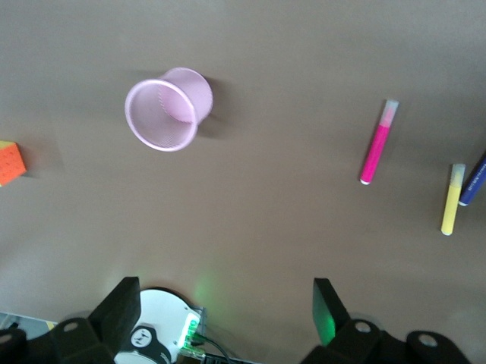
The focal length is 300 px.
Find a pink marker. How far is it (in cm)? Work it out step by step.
Location: (378, 142)
Edge pixels: (364, 183), (393, 100)
Size in pixels = sqrt((393 - 364)^2 + (183 - 100)^2) = 88 px
Actual size: about 12.9 cm
Distance = focal length * actual size / size in pixels = 300 * 12.9 / 88 = 44.0 cm
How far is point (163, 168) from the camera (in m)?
0.511
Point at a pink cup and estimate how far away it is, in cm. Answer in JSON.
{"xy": [168, 108], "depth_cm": 44.6}
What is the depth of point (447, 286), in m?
0.561
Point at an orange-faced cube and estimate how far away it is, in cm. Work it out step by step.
Location: (9, 163)
Edge pixels: (13, 142), (13, 180)
Size in pixels = 180 - 142 = 38 px
Actual size: about 6.8 cm
Distance = focal length * actual size / size in pixels = 300 * 6.8 / 38 = 53.7 cm
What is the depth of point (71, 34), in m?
0.415
